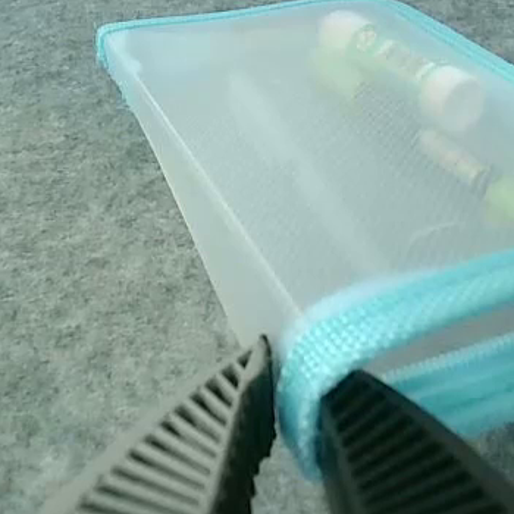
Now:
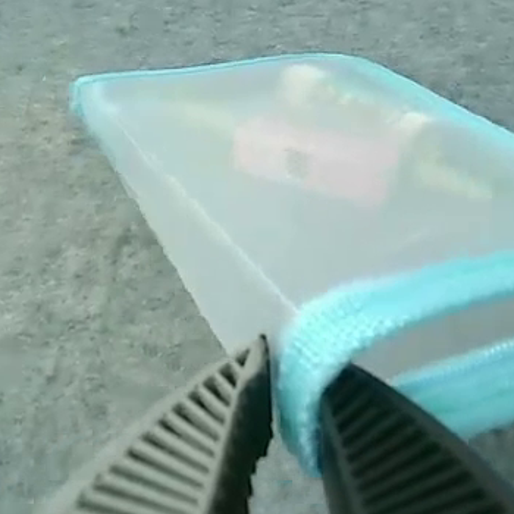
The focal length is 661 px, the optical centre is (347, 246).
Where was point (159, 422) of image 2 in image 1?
on the gripper
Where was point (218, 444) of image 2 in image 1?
on the gripper
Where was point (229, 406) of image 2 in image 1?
on the gripper
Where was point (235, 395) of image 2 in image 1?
on the gripper
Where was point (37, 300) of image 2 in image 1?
out of view
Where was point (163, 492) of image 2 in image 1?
on the gripper
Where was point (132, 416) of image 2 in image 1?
out of view
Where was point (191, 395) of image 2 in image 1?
on the gripper
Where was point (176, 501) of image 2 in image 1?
on the gripper
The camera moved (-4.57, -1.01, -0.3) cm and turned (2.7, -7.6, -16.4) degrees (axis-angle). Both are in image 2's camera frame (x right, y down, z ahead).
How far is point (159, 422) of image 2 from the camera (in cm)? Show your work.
Match in image 1: it moves with the camera, so can't triangulate
Depth by eye ≈ 10.3 cm
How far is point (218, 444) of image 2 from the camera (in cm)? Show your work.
Match in image 1: it moves with the camera, so can't triangulate
Depth by eye ≈ 9.7 cm
